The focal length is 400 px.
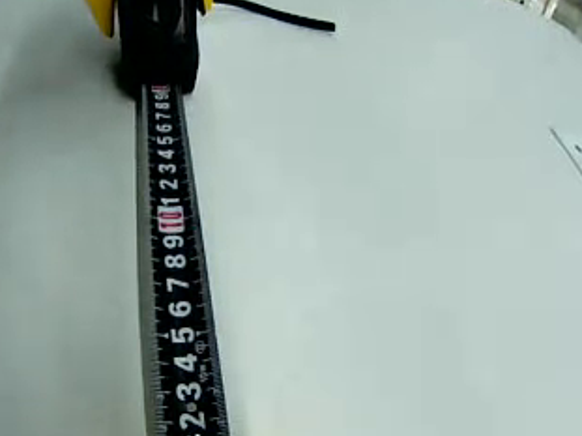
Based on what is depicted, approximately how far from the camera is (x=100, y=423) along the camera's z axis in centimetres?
11.3

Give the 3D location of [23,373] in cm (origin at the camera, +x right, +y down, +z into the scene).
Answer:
(-9.9, 5.8, 11.5)

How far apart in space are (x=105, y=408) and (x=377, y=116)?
0.222 meters

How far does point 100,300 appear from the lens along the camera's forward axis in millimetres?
141

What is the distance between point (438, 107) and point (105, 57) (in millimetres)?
243

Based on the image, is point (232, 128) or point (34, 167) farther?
point (232, 128)

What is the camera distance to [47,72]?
9.07 inches

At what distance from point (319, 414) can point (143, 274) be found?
0.088 meters

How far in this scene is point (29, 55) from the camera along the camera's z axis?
0.244 m

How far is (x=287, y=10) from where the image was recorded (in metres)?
0.333

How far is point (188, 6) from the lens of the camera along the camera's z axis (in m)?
0.193

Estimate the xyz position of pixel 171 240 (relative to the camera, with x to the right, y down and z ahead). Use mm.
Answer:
(-48, 9, 154)

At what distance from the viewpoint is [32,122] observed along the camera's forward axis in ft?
0.644

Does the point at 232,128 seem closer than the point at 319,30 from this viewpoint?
Yes

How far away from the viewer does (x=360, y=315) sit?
0.160 m

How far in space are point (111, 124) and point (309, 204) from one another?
11.9 cm

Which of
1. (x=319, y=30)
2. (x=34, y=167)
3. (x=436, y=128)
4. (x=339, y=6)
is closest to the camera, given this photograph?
(x=34, y=167)

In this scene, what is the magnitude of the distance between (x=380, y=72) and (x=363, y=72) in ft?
0.052

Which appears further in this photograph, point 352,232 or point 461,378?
point 352,232

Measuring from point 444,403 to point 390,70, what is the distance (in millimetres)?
241

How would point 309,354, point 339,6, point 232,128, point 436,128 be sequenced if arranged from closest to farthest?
point 309,354 → point 232,128 → point 436,128 → point 339,6

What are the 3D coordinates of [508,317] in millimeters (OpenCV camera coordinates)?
(113, 45, 176)

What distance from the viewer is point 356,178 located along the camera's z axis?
208mm
